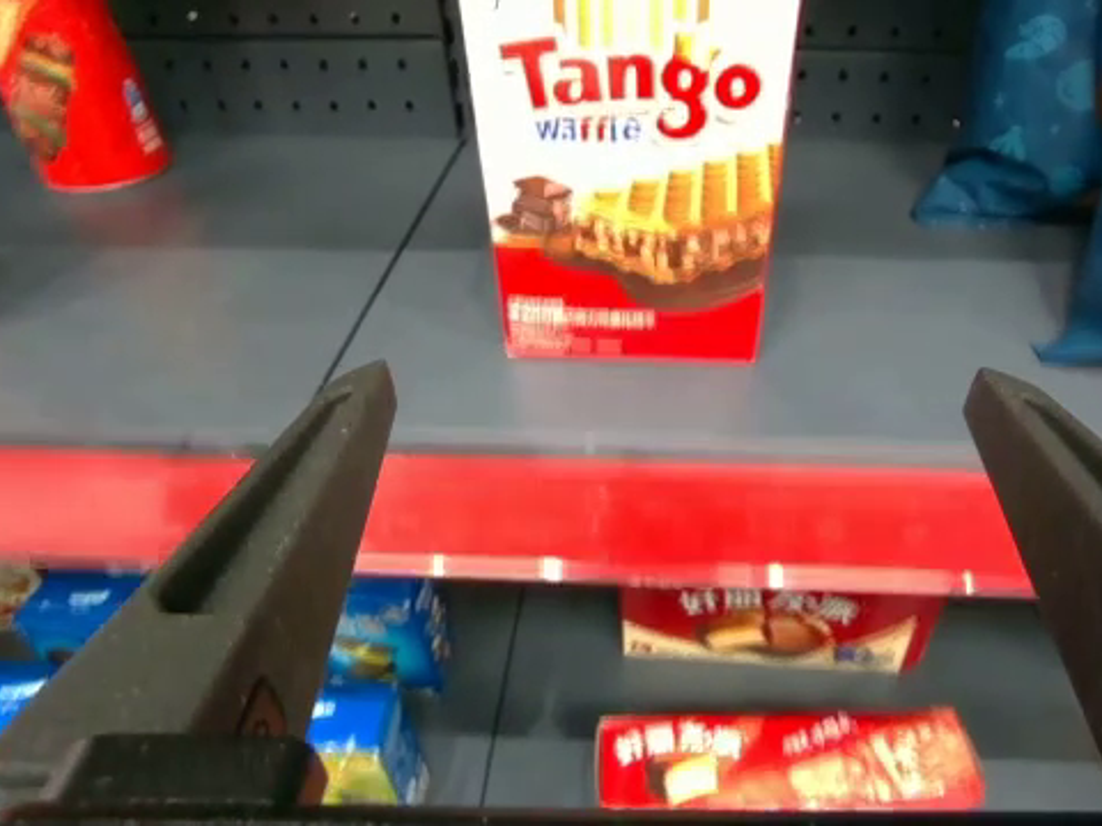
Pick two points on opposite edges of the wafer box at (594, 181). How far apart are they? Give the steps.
Physical span ≈ 10.7 cm
Edges: (485, 181), (781, 181)
Span in pixels = 781 - 485 = 296 px
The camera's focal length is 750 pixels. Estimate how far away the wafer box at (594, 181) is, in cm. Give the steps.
Depth = focal length · physical span / span in pixels = 750 · 10.7 / 296 = 27.1 cm
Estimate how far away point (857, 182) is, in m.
0.444
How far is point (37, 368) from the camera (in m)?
0.300
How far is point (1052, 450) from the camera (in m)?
0.103
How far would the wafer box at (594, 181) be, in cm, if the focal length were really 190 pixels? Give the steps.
Depth = focal length · physical span / span in pixels = 190 · 10.7 / 296 = 6.9 cm
